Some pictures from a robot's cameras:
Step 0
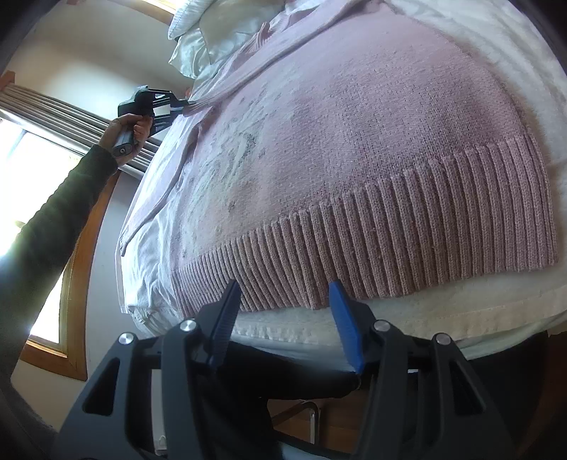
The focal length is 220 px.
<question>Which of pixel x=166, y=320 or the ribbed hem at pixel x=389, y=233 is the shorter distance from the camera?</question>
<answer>The ribbed hem at pixel x=389, y=233</answer>
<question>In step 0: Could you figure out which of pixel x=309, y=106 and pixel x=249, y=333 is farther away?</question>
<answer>Pixel x=249, y=333</answer>
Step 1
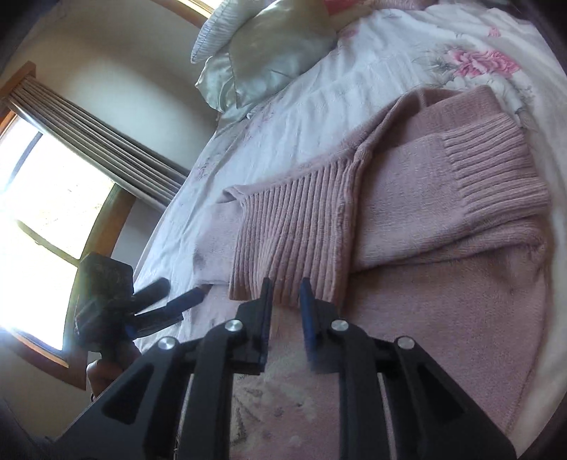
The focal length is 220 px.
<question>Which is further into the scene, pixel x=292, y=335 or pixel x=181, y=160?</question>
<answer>Pixel x=181, y=160</answer>
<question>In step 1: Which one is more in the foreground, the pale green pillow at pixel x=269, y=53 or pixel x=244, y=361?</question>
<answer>Pixel x=244, y=361</answer>
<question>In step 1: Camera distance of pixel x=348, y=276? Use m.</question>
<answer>About 0.173 m</answer>
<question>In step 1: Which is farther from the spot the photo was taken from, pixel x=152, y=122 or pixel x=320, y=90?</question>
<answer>Pixel x=152, y=122</answer>
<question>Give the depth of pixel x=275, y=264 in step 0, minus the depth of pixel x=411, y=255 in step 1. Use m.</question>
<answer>0.038 m</answer>
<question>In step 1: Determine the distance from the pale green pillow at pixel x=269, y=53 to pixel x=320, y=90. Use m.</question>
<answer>About 0.384 m</answer>
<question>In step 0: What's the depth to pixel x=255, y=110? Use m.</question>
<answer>About 0.254 m</answer>
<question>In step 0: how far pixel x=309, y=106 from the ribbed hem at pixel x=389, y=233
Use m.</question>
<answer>About 0.137 m</answer>
